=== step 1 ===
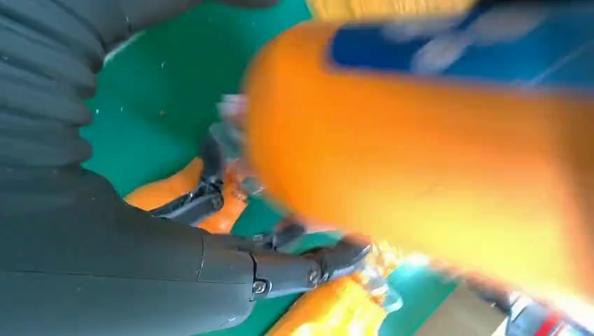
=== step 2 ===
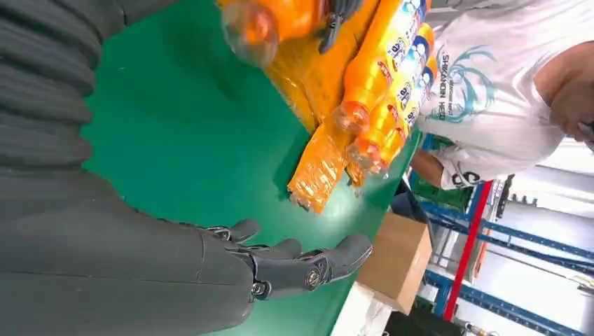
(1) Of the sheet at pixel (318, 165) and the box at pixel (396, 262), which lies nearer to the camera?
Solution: The sheet
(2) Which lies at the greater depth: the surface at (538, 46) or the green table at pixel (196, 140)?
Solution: The surface at (538, 46)
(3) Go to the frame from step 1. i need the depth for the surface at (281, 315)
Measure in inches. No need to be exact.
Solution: About 15 inches
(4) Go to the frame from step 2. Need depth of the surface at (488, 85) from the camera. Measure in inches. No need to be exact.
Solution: About 26 inches
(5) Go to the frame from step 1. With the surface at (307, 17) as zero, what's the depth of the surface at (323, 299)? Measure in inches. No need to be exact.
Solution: About 3 inches
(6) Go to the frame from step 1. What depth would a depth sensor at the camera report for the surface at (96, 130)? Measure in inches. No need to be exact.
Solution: About 9 inches
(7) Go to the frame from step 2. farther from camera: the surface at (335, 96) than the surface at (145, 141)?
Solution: Yes
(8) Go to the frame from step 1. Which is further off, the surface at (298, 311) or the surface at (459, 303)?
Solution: The surface at (459, 303)
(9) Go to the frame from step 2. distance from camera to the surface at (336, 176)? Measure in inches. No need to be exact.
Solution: About 21 inches
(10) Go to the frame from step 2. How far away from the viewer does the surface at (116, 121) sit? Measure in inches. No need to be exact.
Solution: About 11 inches
